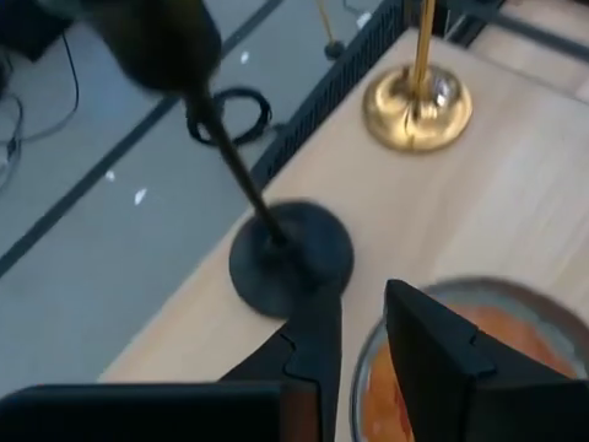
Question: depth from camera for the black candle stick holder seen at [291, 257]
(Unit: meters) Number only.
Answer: 0.199

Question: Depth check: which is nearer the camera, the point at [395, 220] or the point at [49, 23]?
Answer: point at [395, 220]

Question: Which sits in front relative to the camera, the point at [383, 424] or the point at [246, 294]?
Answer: point at [383, 424]

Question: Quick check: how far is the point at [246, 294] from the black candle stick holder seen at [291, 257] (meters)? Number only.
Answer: 0.033

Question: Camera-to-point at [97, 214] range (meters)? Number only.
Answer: 1.492

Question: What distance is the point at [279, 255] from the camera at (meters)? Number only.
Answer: 0.199

